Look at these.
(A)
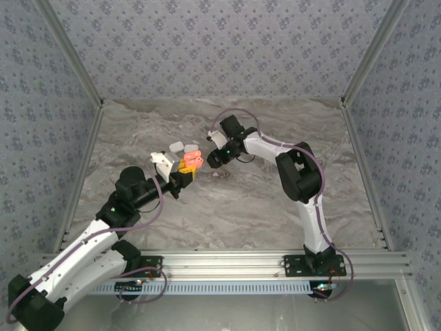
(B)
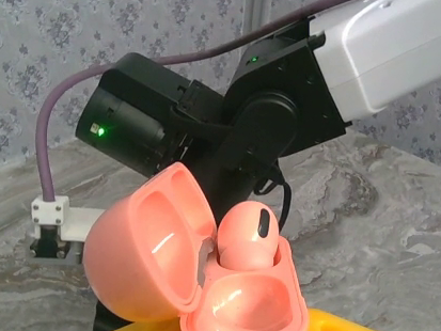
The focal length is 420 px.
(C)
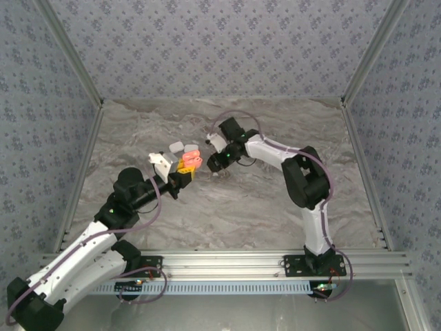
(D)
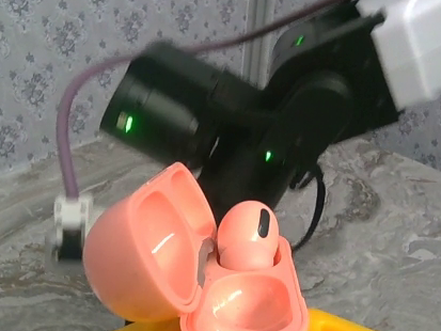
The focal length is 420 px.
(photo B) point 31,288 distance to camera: 17 in
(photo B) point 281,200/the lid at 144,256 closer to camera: The lid at 144,256
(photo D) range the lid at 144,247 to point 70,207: 8 in
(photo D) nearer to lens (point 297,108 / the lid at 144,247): The lid at 144,247
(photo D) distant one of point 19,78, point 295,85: Point 19,78
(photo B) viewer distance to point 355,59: 9 in
